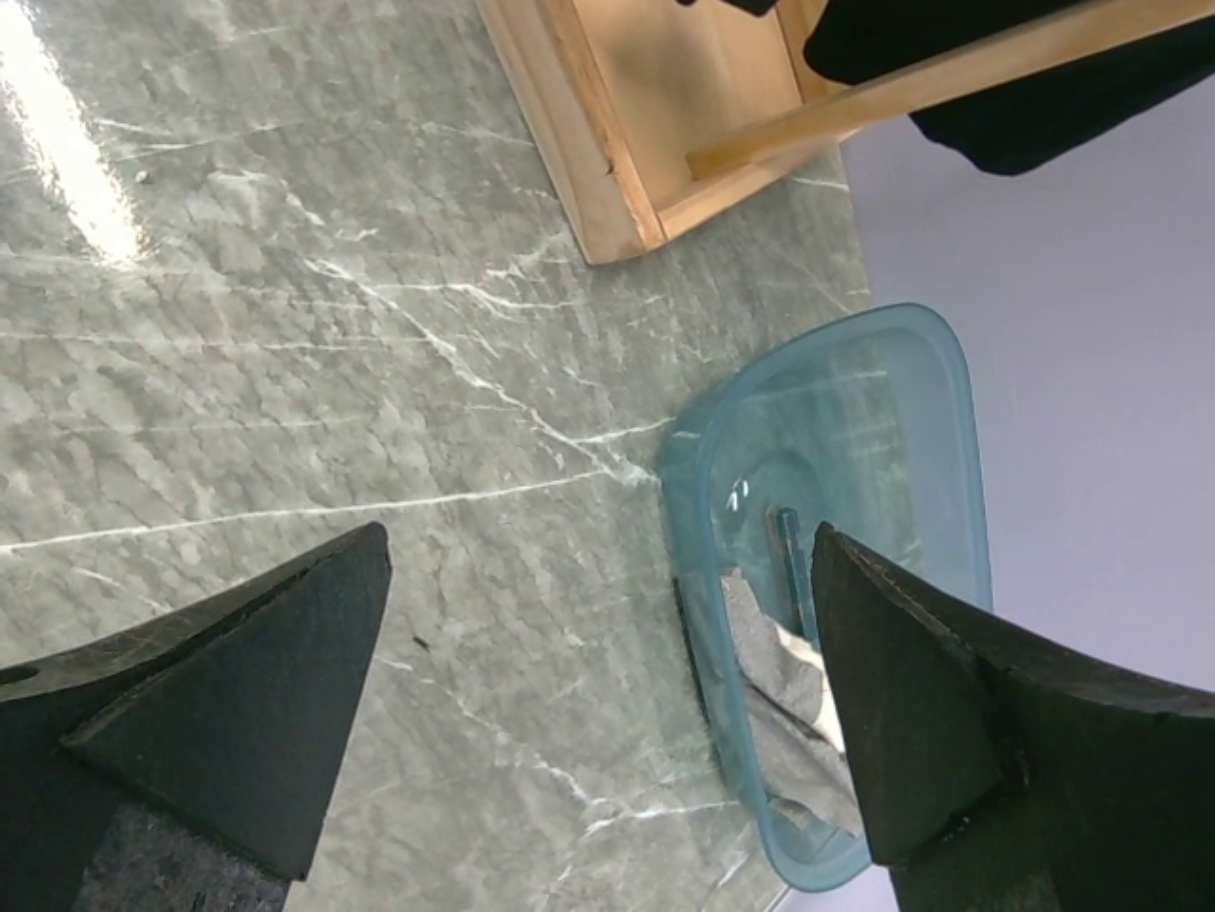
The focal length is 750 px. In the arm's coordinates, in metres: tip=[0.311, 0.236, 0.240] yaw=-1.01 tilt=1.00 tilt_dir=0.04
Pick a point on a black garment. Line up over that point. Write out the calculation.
Black garment: pixel (1010, 128)
Going straight down, the gripper lands at: (299, 468)
Offset right in the image: about 0.323 m
Offset up in the image: about 0.176 m
Image right, in the arm's axes = (cos(yaw), sin(yaw)) = (cos(-1.01), sin(-1.01)) = (0.532, -0.847)
Image up, in the arm's axes = (-sin(yaw), cos(yaw)) = (0.847, 0.532)
Move = offset right * image right + offset up * image up = 0.323 * (0.532, -0.847) + 0.176 * (0.847, 0.532) = (0.321, -0.180) m
Target = tip + move = (0.311, 0.236) + (0.321, -0.180) = (0.632, 0.056) m
Length of the move = sqrt(0.321^2 + (-0.180)^2) = 0.368 m
Lined up before moving (within 0.02 m)? 0.368 >= 0.02, so no
